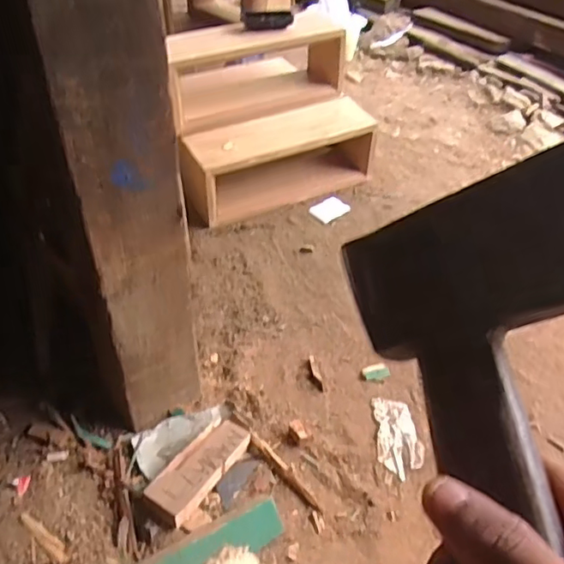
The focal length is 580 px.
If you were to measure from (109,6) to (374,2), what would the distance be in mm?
1818

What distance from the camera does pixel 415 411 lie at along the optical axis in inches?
35.37

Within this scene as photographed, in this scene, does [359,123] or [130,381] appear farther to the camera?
[359,123]

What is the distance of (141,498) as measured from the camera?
74.5 centimetres

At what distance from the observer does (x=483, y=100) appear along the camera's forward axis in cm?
166.2

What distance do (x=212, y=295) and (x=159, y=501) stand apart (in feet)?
1.418

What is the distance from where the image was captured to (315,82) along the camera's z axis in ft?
4.506

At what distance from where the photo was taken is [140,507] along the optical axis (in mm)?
747

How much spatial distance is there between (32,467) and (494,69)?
5.475 feet

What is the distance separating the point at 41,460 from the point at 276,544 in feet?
1.111

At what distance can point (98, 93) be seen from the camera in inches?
19.60

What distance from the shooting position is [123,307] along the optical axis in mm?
672

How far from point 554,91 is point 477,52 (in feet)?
0.937

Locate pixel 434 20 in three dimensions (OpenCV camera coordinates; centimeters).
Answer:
(51.4, -88.4, 195.2)

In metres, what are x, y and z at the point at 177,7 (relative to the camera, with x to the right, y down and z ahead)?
(-0.377, -0.995, 2.094)

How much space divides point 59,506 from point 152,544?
13.6 centimetres

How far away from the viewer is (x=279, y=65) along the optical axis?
1450 mm

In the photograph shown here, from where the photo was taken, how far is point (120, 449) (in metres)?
0.804

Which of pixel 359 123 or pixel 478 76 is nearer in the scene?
pixel 359 123

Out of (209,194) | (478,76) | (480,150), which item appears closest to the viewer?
(209,194)

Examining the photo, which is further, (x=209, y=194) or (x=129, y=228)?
(x=209, y=194)

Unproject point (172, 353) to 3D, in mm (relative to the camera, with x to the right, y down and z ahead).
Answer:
(-147, 96, 779)

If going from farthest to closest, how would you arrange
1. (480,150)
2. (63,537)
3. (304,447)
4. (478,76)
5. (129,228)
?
(478,76)
(480,150)
(304,447)
(63,537)
(129,228)
